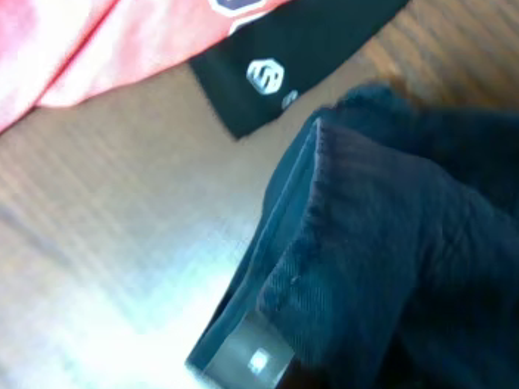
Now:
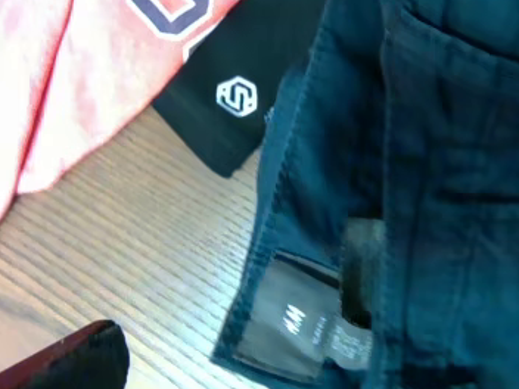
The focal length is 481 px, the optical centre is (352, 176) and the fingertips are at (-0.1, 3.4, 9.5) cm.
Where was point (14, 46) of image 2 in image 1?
out of view
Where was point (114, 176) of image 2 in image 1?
[132, 114]
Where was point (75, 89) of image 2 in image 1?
[128, 28]
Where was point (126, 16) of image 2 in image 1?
out of view
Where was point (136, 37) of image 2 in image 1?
[195, 3]
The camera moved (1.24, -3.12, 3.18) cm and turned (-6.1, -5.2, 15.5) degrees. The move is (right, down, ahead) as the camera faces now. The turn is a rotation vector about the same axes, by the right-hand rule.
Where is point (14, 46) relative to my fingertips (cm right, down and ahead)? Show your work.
Same point in image 1: out of view, so can't triangulate
Depth ≈ 20.4 cm
Right of the camera ≈ -14.6 cm
Down from the camera ≈ -5.6 cm
Offset = (right, down, depth) − fingertips = (-14.6, -5.6, 20.4) − (-0.1, 3.4, 9.5) = (-14.5, -9.0, 10.9) cm
Between the fingers? no
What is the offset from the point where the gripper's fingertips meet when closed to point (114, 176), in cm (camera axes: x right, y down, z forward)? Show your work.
Same point in image 1: (132, 114)
Lens distortion: small
Without the rotation = (132, 114) rotated by (6.1, 5.2, -15.5) degrees = (165, 119)
Disparity in y = 119 − 176 = -57 px
Pixels from centre = 119 − 176 = -57 px
Depth = (focal length × move down − pixels from centre × move ahead) / disparity = (481 × (-3.12) − (-57) × 3.18) / (-57) = (-1500.72 − (-181.26)) / (-57) = -1319.46 / (-57) = 23.1 cm
Right of the camera = (x − centre x) × depth / focal length = (114 − 352) × 23.1 / 481 = -11.4 cm
Down from the camera = (y − centre y) × depth / focal length = (176 − 176) × 23.1 / 481 = 0.0 cm
Offset = (right, down, depth) − fingertips = (-11.4, 0.0, 23.1) − (-0.1, 3.4, 9.5) = (-11.3, -3.4, 13.6) cm
Between the fingers? no
